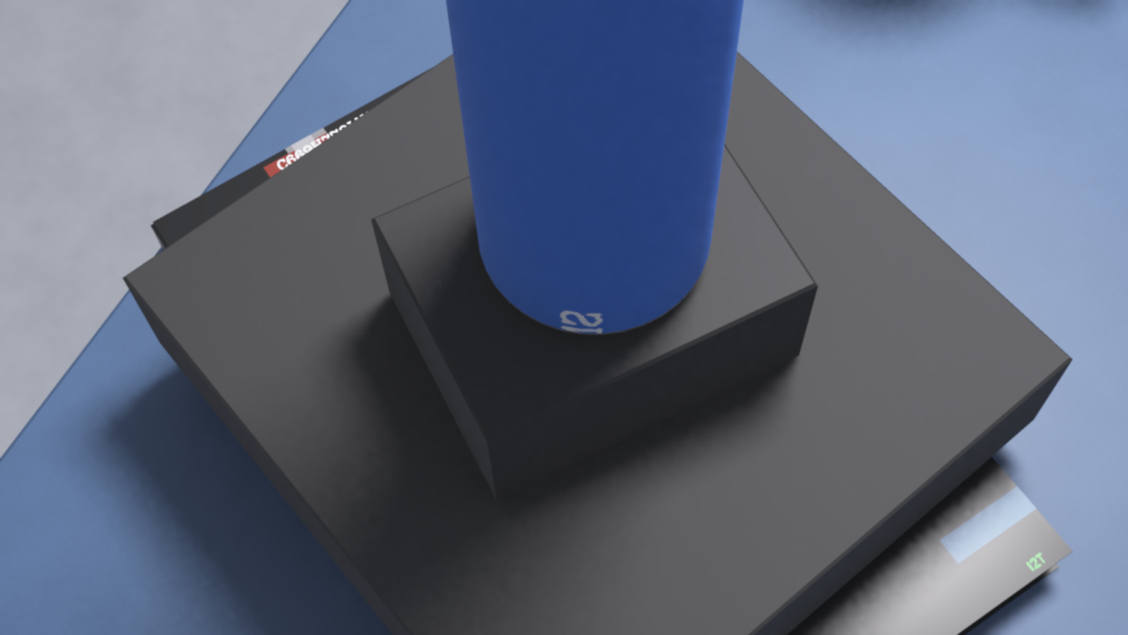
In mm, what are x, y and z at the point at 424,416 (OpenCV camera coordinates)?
(-34, 24, 386)

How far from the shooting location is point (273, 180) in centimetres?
41.6

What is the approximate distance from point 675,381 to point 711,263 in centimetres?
2.9

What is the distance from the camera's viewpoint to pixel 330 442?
0.383m

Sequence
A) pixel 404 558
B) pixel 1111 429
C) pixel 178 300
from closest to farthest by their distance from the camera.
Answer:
pixel 404 558 → pixel 178 300 → pixel 1111 429

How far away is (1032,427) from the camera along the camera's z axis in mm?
440

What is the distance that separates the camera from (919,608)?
0.403m

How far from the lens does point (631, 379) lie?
35.0 cm

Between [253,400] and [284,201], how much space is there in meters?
0.057

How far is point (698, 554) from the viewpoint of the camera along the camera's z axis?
36.9 centimetres

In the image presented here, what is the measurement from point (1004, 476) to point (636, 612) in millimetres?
118

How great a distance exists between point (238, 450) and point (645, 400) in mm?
135

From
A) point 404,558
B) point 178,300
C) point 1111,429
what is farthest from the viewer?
point 1111,429

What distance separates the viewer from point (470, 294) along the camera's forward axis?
0.357 metres

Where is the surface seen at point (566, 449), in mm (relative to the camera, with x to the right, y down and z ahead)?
(0, 31, 368)

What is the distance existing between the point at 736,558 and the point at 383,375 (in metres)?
0.098

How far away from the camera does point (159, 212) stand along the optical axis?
128.0 centimetres

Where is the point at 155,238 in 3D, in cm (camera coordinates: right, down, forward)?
(-32.9, -6.3, 126.9)

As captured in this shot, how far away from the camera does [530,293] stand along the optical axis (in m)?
0.338

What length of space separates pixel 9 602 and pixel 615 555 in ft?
0.561

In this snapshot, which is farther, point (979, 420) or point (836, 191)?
point (836, 191)

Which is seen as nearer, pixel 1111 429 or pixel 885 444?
pixel 885 444

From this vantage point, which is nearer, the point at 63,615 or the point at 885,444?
the point at 885,444
